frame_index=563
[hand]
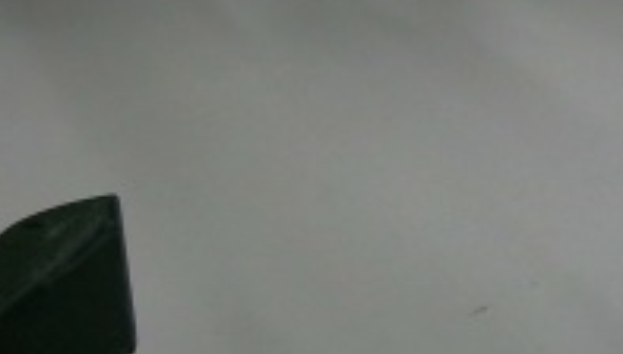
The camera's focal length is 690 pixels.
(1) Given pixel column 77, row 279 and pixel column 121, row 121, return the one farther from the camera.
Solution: Pixel column 121, row 121.
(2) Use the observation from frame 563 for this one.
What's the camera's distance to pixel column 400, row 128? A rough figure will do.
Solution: 10 inches.
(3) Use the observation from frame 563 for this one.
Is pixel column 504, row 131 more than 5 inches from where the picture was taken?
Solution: Yes.
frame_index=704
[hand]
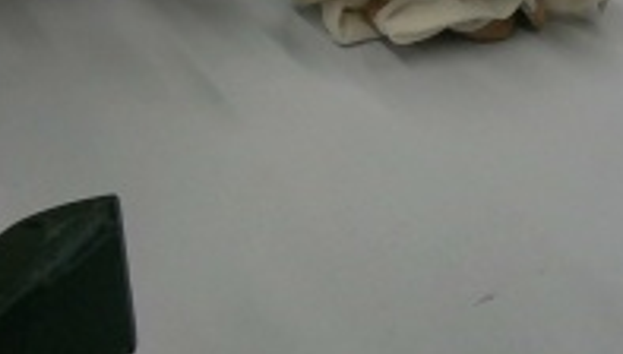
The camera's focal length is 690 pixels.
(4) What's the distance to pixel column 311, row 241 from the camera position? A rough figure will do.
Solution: 8 inches.
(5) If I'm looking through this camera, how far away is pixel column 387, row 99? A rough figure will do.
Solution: 10 inches.
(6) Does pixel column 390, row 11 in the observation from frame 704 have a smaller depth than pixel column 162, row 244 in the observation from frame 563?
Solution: No.
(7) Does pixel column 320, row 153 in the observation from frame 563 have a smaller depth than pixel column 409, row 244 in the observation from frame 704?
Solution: No.
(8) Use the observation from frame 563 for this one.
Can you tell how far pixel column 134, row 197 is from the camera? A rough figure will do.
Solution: 9 inches.
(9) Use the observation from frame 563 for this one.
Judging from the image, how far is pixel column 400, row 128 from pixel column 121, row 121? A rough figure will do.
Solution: 4 inches.
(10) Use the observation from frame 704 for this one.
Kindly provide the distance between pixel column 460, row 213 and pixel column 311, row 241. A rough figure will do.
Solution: 2 inches.
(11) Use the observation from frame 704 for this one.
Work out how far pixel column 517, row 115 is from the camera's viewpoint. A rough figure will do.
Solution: 10 inches.
